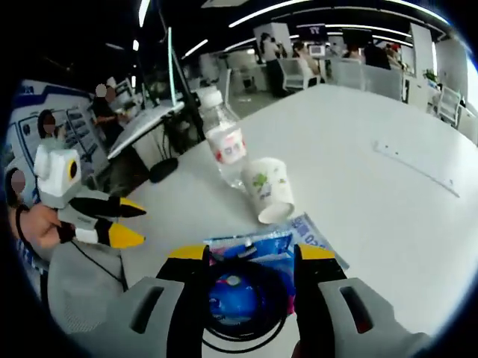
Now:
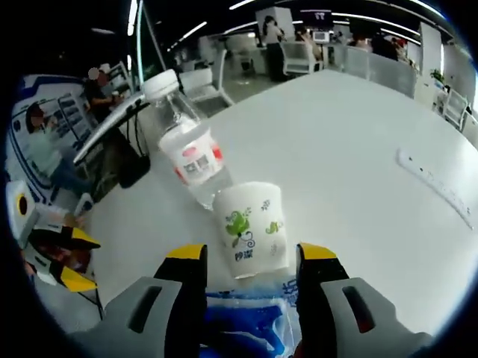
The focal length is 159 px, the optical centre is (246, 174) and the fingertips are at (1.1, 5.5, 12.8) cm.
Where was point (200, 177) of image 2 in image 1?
[234, 157]
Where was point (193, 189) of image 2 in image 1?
[225, 170]
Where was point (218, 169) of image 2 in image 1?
[244, 154]
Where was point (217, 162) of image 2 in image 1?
[244, 149]
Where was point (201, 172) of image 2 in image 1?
[235, 154]
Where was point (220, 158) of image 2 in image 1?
[245, 147]
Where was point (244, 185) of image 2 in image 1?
[262, 160]
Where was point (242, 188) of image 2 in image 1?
[261, 161]
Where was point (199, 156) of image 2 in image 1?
[234, 143]
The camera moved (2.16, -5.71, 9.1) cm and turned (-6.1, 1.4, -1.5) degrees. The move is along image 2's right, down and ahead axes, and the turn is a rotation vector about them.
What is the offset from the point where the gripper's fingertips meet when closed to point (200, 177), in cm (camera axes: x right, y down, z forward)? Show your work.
Match in image 1: (234, 157)
Lens distortion: small
Without the rotation = (234, 157) rotated by (6.1, -1.4, 1.5) degrees = (231, 139)
Disparity in y = 139 − 177 = -38 px
Pixels from centre = 139 − 174 = -35 px
Depth = (focal length × move down − pixels from centre × move ahead) ÷ disparity = (159 × (-5.71) − (-35) × 9.1) ÷ (-38) = (-907.89 − (-318.5)) ÷ (-38) = -589.39 ÷ (-38) = 15.5 cm
Right of the camera = (x − centre x) × depth ÷ focal length = (200 − 246) × 15.5 ÷ 159 = -4.5 cm
Down from the camera = (y − centre y) × depth ÷ focal length = (177 − 174) × 15.5 ÷ 159 = 0.3 cm
From the fingertips = (right, down, depth) − fingertips = (-4.5, 0.3, 15.5) − (1.1, 5.5, 12.8) = (-5.6, -5.2, 2.7) cm
Between the fingers? no
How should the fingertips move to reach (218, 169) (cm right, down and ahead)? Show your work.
Match in image 1: (244, 154)
Lens distortion: small
Without the rotation = (244, 154) rotated by (6.1, -1.4, 1.5) degrees = (241, 136)
Disparity in y = 136 − 169 = -33 px
Pixels from centre = 136 − 174 = -38 px
Depth = (focal length × move down − pixels from centre × move ahead) ÷ disparity = (159 × (-5.71) − (-38) × 9.1) ÷ (-33) = (-907.89 − (-345.8)) ÷ (-33) = -562.09 ÷ (-33) = 17.0 cm
Right of the camera = (x − centre x) × depth ÷ focal length = (218 − 246) × 17.0 ÷ 159 = -3.0 cm
Down from the camera = (y − centre y) × depth ÷ focal length = (169 − 174) × 17.0 ÷ 159 = -0.5 cm
From the fingertips = (right, down, depth) − fingertips = (-3.0, -0.5, 17.0) − (1.1, 5.5, 12.8) = (-4.1, -6.0, 4.2) cm
Between the fingers? no
